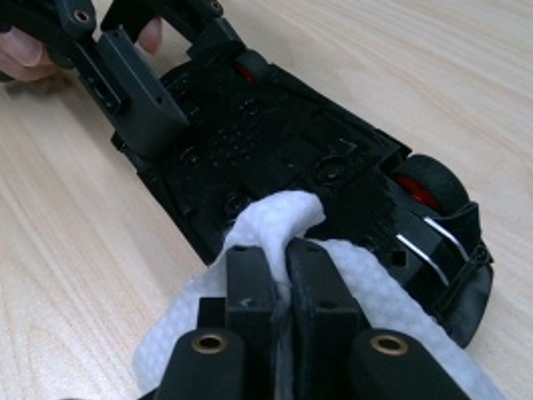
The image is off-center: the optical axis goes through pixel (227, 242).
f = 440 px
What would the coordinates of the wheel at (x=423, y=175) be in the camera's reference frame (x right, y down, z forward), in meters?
0.046, -0.016, 0.103
